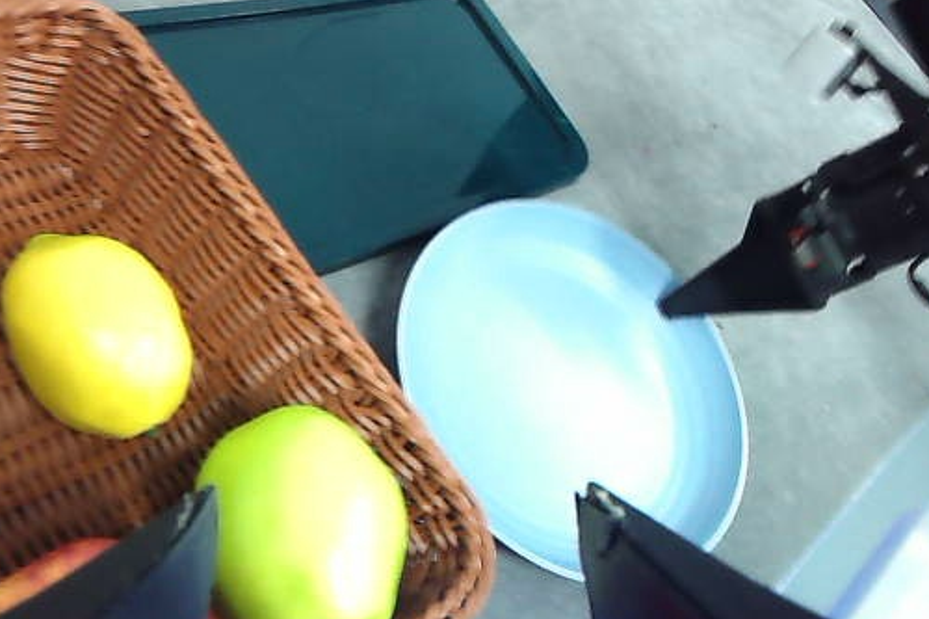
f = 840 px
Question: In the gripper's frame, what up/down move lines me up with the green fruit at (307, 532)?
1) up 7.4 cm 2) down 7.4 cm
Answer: 2

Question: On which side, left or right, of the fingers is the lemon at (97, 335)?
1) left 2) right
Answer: 1

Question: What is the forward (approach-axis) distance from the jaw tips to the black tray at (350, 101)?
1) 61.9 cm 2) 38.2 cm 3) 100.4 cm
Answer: 2

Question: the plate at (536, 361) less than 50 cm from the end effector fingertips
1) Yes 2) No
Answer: 1

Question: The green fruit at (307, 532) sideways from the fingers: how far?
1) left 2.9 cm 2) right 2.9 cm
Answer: 1

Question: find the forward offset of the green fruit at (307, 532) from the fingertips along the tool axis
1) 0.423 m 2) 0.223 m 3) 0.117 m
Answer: 3

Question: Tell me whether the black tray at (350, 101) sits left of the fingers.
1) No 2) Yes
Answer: 2

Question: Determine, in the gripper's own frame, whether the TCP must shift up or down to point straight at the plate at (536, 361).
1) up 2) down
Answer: 2

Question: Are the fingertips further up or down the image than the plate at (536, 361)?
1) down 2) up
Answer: 1

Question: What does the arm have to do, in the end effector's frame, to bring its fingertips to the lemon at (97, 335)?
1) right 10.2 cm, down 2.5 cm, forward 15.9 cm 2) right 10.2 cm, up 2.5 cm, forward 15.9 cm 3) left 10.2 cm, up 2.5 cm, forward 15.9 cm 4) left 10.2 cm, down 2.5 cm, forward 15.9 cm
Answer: 4

